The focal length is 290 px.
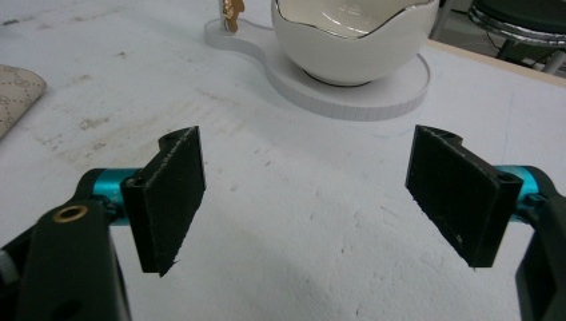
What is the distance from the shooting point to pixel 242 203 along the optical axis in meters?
0.188

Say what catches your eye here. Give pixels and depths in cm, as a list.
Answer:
- bowl (354, 40): 20.4 cm

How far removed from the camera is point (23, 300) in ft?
0.153

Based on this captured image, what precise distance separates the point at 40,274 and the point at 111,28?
0.385m

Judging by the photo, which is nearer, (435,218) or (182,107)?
(435,218)

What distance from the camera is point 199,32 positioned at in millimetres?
352

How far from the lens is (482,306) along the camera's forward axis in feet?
0.496

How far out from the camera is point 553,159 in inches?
9.18

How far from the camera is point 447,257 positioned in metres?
0.169

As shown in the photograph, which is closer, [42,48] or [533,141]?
[533,141]

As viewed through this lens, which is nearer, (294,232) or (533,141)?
(294,232)

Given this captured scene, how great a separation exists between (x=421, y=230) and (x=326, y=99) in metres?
0.127

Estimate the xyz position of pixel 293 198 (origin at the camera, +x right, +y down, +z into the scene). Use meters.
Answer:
(0.007, 0.026, 0.193)

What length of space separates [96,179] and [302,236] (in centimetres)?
12.0

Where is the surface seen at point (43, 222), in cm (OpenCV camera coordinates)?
(-5.2, 1.4, 6.3)

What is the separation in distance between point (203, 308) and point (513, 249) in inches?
7.22

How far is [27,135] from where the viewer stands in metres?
0.220

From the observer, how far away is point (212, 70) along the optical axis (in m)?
0.297
